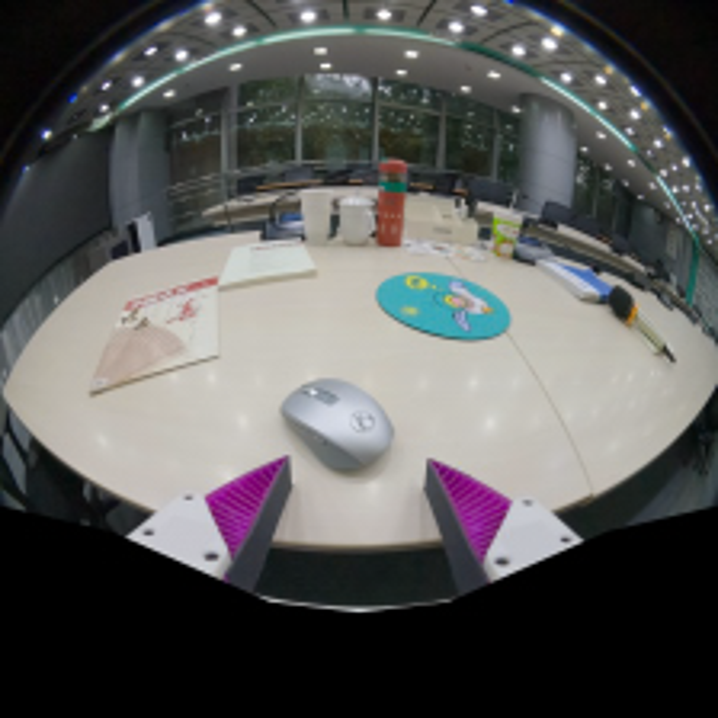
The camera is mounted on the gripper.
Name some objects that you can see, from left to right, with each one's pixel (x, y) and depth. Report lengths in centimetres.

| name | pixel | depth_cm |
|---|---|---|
| magazine | [161, 331] | 34.1 |
| white notebook | [264, 261] | 53.5 |
| white cup | [315, 203] | 57.6 |
| silver computer mouse | [344, 424] | 20.1 |
| white cup | [357, 219] | 60.5 |
| red bottle | [392, 174] | 54.7 |
| round teal mouse pad | [427, 302] | 41.6 |

